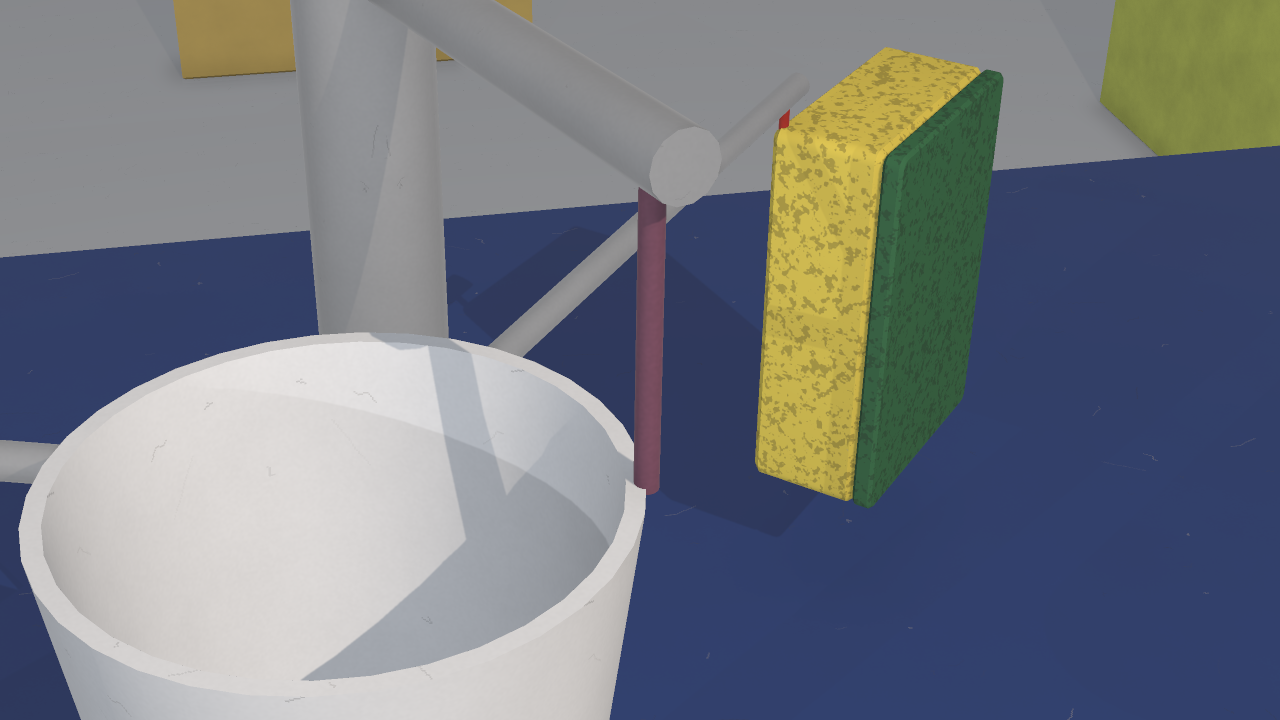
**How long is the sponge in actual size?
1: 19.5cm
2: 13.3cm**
2

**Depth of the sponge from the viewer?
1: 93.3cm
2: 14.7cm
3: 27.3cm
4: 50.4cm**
4

